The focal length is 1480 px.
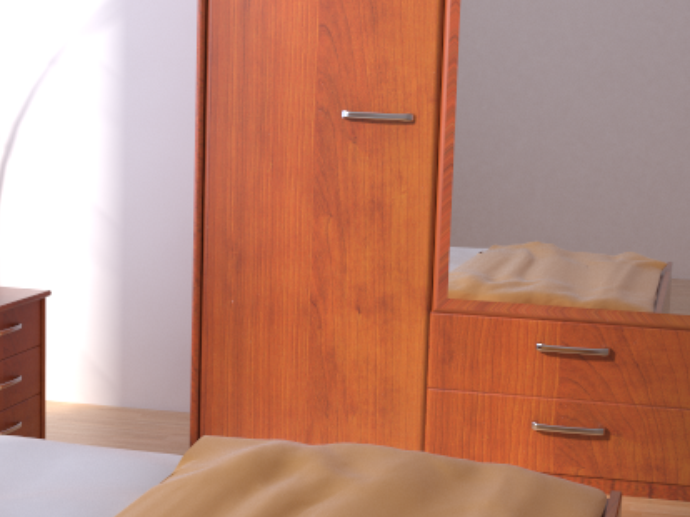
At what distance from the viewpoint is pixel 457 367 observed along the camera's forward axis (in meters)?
3.68

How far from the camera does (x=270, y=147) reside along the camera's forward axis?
372cm

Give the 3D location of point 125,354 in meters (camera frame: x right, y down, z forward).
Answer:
(-0.64, 0.28, 4.38)

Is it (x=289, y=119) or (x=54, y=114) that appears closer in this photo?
(x=289, y=119)

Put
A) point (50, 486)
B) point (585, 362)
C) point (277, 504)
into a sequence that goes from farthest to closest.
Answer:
point (585, 362)
point (50, 486)
point (277, 504)

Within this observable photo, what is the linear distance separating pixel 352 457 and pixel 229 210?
4.24 feet

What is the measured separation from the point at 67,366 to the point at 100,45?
3.10ft

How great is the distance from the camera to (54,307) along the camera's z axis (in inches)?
174

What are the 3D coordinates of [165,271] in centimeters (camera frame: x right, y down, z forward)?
(-52, 4, 432)

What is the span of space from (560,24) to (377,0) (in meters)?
0.45

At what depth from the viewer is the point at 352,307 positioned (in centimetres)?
372

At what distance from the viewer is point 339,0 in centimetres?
364

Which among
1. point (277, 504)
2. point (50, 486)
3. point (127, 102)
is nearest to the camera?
point (277, 504)

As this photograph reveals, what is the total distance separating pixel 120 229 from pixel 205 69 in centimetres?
77

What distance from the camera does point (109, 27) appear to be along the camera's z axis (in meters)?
4.28

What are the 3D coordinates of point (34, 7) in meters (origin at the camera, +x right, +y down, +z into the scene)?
(-0.89, -0.72, 4.32)

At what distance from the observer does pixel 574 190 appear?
140 inches

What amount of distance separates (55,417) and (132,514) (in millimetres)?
2071

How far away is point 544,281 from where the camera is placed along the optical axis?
3.59m

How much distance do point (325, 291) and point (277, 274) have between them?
13 cm

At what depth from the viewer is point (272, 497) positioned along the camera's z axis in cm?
233

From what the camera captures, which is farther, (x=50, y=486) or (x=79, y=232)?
(x=79, y=232)

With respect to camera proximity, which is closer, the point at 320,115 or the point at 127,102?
the point at 320,115
